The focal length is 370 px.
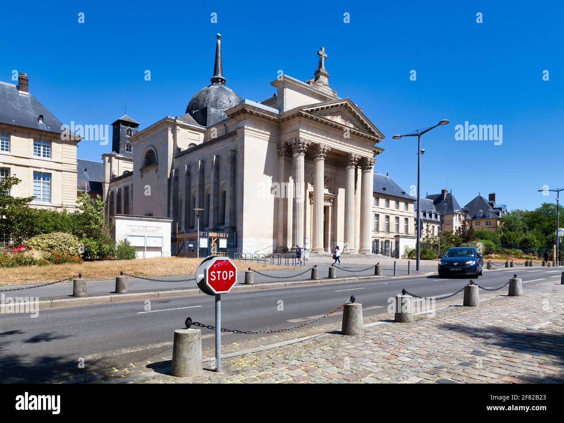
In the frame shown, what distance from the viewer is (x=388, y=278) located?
20.3 meters

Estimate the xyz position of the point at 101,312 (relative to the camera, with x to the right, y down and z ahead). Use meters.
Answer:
(-4.51, 2.51, 9.12)

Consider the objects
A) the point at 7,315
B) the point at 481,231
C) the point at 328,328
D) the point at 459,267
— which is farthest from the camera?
the point at 481,231

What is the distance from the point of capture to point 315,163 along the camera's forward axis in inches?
1448

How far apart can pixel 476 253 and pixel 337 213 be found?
22088mm

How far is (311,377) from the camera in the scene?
4.33 metres

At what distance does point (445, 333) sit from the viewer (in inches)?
256

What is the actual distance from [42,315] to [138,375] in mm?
5858

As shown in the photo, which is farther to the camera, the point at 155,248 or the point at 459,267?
the point at 155,248

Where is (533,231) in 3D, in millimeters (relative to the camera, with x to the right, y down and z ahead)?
(50265, 4008, 73337)

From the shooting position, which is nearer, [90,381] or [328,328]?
[90,381]

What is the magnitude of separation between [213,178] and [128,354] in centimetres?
3441

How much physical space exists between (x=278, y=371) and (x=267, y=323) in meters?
3.37

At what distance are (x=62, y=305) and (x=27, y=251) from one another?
12.7 metres

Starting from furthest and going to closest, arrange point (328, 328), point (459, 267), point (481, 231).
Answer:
point (481, 231), point (459, 267), point (328, 328)

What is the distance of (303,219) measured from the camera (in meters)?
35.6

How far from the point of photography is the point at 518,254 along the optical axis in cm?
5244

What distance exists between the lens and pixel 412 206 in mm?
68009

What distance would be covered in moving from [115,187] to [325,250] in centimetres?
4325

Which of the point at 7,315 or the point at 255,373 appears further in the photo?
the point at 7,315

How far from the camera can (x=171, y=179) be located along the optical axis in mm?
46927

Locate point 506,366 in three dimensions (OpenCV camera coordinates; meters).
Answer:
(2.91, 2.00, 4.76)

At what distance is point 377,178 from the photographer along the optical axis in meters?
63.8
